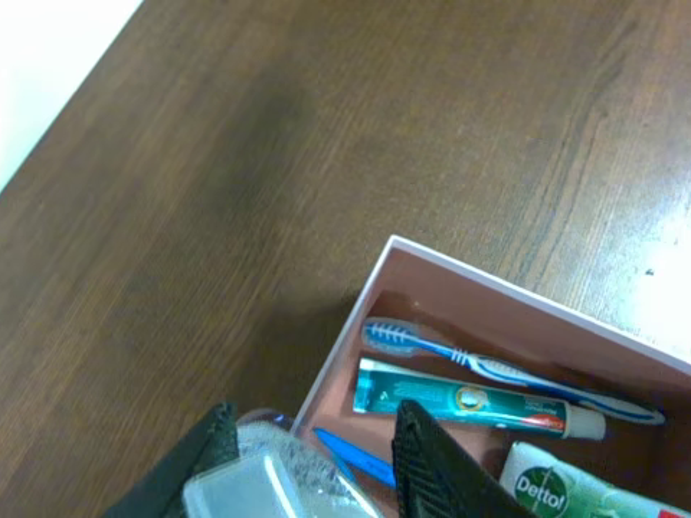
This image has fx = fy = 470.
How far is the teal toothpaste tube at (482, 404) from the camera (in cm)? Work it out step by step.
Physical span ≈ 14.8 cm
Edge pixels: (358, 384), (604, 424)
Span in pixels = √((604 - 358)² + (424 - 384)²) = 249 px
Depth = focal length × physical span / span in pixels = 470 × 14.8 / 249 = 27.9 cm
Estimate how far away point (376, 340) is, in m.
0.306
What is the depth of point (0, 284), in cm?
37.1
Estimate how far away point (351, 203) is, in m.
0.361
